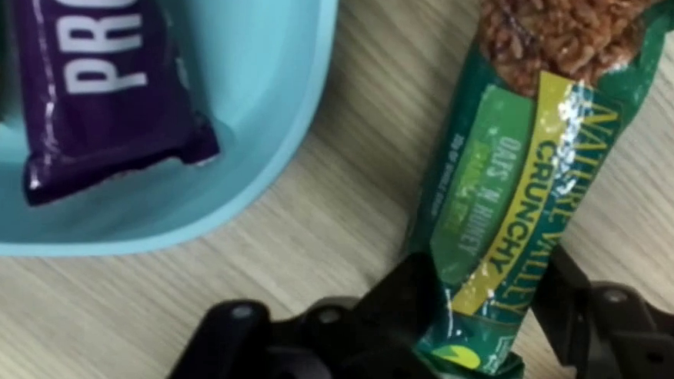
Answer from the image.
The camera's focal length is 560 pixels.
> Please tell me whether the green granola bar at <528, 195> or point <152, 337> is farther from the camera.
Point <152, 337>
> What depth does the camera see point <368, 56> at, in millimeters?
156 mm
> In terms of distance to the camera, which is greater: point <66, 323> or the purple bar at <107, 112>?
Point <66, 323>
> How far is point <170, 0> from me, looking through this camera, in millimeters?
155 mm
> Depth to point <7, 16>, please. In millimeters, please.
160 mm
> Depth estimate for point <178, 21>, please. In millimeters, please.
157 mm
